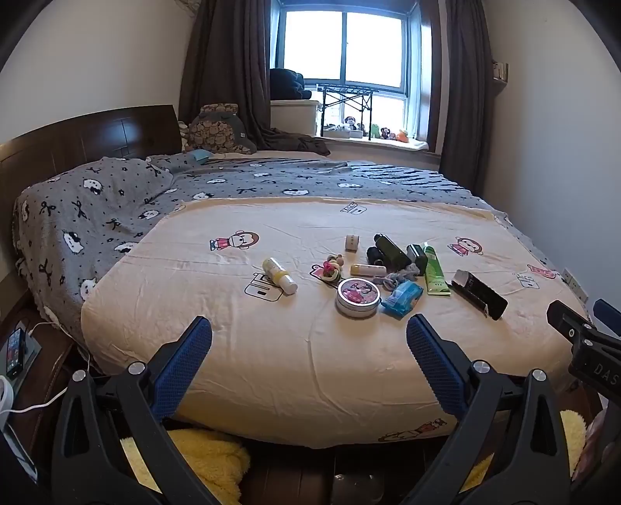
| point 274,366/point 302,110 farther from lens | Point 302,110. |
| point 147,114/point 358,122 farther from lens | Point 358,122. |
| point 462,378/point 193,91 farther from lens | Point 193,91. |
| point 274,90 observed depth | 157 cm. |
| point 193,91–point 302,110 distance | 95 cm. |
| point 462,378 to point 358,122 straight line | 264 cm. |
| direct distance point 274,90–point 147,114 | 99 cm. |
